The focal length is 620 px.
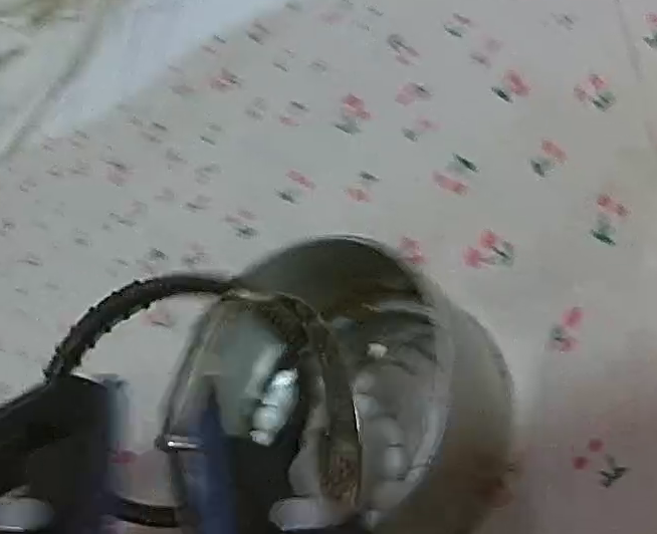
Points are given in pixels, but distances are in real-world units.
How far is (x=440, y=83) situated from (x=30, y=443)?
0.637 ft

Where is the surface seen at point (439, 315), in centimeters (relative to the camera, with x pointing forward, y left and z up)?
(14.9, -2.7, -1.2)

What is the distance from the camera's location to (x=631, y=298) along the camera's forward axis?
0.514 feet

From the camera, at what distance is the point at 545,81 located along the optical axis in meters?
0.195

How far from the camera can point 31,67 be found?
567 mm

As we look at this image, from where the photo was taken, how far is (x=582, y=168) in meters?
0.178

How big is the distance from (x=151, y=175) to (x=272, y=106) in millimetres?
94

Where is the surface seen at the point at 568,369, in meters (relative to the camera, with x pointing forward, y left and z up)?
(0.164, -0.069, -0.028)

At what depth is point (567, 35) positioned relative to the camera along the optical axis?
19.8 cm

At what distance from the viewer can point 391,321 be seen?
198mm

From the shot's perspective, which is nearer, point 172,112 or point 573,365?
point 573,365

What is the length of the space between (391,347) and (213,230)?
0.117 metres

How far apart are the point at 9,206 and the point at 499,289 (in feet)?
1.413

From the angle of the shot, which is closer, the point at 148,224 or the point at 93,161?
the point at 148,224

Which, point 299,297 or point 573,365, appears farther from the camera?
point 299,297

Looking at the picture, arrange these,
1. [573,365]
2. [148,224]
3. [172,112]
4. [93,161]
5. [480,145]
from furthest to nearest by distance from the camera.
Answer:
[93,161] > [172,112] > [148,224] > [480,145] > [573,365]

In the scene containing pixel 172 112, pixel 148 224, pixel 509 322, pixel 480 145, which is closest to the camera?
pixel 509 322

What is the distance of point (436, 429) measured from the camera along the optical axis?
138 mm

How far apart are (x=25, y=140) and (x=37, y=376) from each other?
0.297m

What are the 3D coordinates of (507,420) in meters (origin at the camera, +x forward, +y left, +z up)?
(0.169, -0.053, -0.043)

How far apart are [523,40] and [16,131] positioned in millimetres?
497

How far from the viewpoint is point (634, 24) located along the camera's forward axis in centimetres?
17.4

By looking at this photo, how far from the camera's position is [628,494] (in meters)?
0.134
